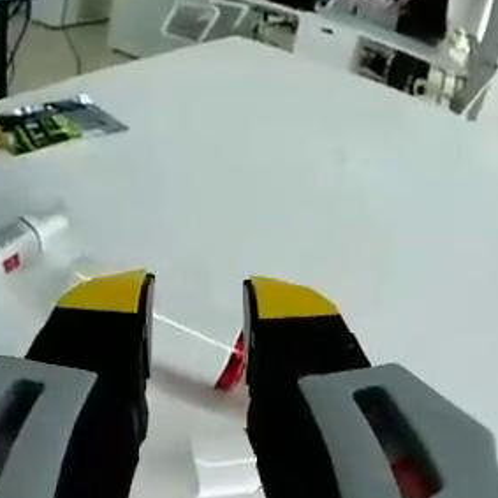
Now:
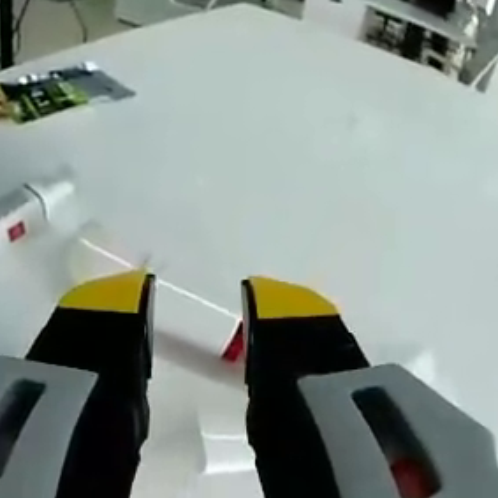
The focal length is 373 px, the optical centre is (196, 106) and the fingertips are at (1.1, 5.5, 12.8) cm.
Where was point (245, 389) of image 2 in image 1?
[243, 402]
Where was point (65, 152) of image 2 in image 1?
[60, 185]
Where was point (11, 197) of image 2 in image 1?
[6, 230]
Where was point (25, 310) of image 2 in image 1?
[19, 339]
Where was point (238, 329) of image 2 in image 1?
[232, 354]
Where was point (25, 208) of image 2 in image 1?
[20, 240]
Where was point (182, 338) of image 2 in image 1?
[176, 370]
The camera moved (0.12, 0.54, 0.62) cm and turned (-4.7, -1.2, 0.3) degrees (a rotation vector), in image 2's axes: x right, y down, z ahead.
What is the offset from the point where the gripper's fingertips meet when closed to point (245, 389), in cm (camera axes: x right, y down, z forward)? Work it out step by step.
Match in image 1: (243, 402)
Lens distortion: too large to triangulate
Depth: about 17.5 cm
Right of the camera: about 3.0 cm
Down from the camera: about 17.1 cm
Offset = (right, down, depth) - fingertips = (3.0, 17.1, 17.5) - (1.1, 5.5, 12.8) = (1.9, 11.6, 4.7) cm
Is that point where the fingertips would close? no
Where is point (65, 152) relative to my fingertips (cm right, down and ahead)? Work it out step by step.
Match in image 1: (60, 185)
Lens distortion: too large to triangulate
Depth: about 35.1 cm
Right of the camera: about -12.9 cm
Down from the camera: about 4.6 cm
Offset = (right, down, depth) - fingertips = (-12.9, 4.6, 35.1) - (1.1, 5.5, 12.8) = (-14.0, -0.9, 22.3) cm
Is that point where the fingertips would close? no
